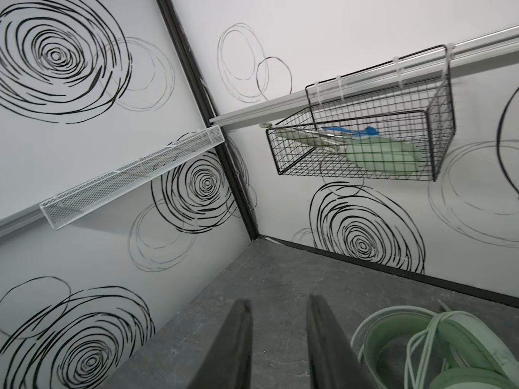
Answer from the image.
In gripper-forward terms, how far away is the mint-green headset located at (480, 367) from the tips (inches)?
It's 4.1 in.
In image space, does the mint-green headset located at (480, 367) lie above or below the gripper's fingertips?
The mint-green headset located at (480, 367) appears below the gripper's fingertips in the frame.
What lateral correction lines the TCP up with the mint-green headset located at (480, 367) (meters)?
Maybe 0.245 m right.
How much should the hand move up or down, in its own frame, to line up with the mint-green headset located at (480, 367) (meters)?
You'd move 0.255 m down.
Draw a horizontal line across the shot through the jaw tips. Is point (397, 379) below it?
Yes.
